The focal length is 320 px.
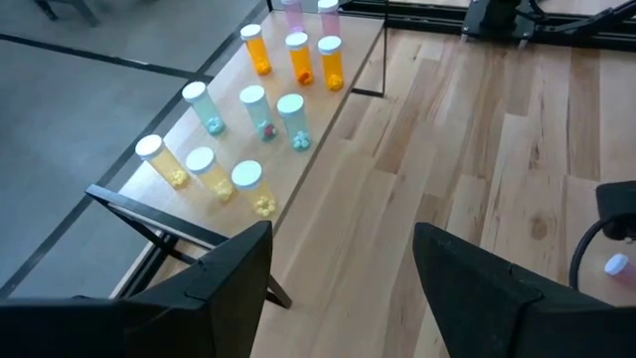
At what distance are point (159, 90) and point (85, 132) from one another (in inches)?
20.23

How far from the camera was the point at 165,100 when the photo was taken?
2062mm

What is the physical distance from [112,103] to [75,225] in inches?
35.42

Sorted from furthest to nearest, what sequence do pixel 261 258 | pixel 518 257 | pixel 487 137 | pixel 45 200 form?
pixel 45 200, pixel 487 137, pixel 518 257, pixel 261 258

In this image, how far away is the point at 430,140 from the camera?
20.61 inches

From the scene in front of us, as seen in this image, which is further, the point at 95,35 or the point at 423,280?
the point at 95,35

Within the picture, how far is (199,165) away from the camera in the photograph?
288 millimetres

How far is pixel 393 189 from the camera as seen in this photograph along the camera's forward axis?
19.08 inches

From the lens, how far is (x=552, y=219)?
0.422 metres

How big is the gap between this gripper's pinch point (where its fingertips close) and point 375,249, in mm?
343

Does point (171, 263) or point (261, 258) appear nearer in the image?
point (261, 258)

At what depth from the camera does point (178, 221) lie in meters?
0.292

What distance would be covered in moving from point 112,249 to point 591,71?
1819 millimetres

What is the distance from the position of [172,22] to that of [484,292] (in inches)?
122.61

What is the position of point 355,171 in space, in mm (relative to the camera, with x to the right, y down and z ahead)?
(56, -16, 513)

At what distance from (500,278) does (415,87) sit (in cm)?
58.3

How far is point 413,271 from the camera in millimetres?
414

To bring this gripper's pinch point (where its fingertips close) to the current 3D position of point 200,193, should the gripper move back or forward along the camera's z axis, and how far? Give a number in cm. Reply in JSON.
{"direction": "forward", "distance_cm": 23.8}

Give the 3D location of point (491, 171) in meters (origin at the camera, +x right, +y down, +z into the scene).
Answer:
(0.254, -0.015, 0.475)

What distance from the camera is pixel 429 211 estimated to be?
45.6cm

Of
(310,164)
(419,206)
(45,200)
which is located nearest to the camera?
(310,164)

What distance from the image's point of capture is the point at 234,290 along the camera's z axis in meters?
0.068

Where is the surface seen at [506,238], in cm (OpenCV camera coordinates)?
(24.4, 7.4, 41.8)

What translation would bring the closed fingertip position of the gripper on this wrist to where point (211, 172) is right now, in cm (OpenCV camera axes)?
(-11.1, -2.7, 18.8)

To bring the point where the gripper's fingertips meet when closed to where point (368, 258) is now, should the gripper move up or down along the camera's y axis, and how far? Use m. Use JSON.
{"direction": "down", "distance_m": 0.084}

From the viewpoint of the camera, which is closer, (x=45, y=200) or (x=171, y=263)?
(x=171, y=263)

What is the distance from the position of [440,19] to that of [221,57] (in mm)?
1897
